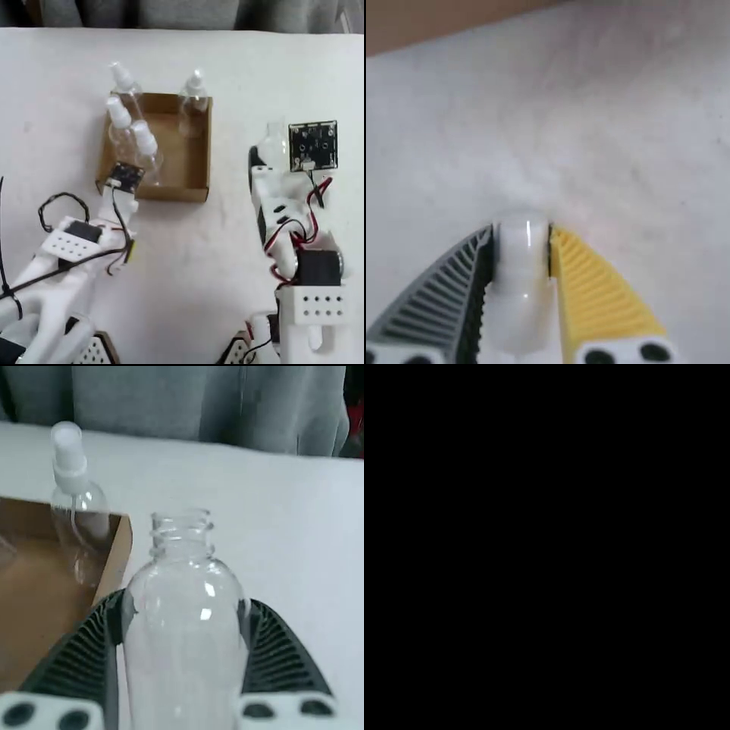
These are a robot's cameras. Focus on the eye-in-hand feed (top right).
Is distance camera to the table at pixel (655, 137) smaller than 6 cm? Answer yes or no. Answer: no
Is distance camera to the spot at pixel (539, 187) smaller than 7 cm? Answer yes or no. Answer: no
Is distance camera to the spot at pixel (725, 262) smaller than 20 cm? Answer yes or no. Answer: yes
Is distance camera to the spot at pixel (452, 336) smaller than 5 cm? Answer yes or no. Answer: no
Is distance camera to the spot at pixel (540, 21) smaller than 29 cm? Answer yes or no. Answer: yes
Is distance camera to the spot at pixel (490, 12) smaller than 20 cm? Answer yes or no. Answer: yes
